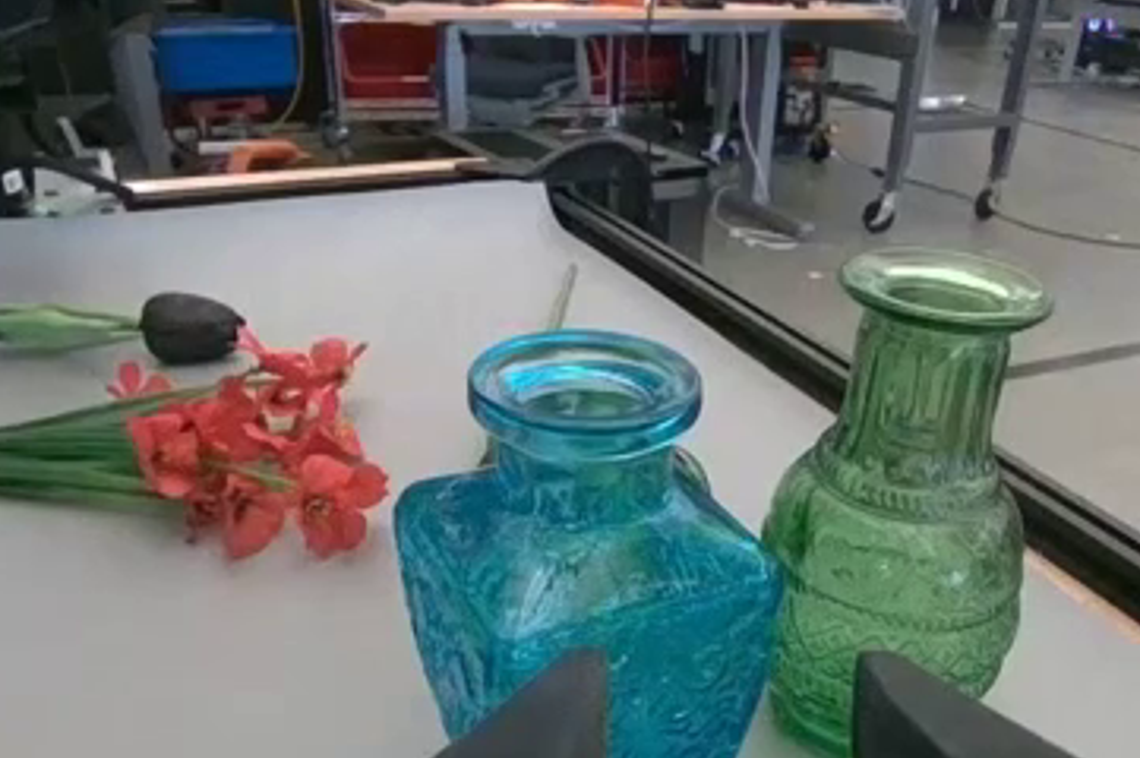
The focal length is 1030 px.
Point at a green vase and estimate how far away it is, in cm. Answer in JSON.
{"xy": [895, 532], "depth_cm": 25.4}
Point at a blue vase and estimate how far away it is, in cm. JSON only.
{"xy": [570, 547], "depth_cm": 19.8}
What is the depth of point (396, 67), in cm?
399.1
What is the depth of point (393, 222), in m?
0.705
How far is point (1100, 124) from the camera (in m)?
5.455
